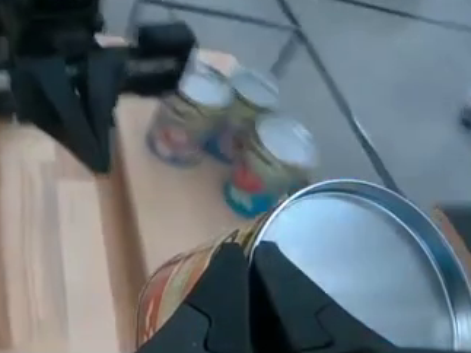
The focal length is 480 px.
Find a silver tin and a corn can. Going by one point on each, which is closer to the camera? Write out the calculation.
Silver tin: at (349, 231), depth ≈ 13.3 cm
Corn can: at (190, 111), depth ≈ 48.1 cm
Depths: 13.3 < 48.1
Answer: silver tin
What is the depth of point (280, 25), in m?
2.76
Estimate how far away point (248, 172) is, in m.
0.50
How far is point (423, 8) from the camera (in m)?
3.75
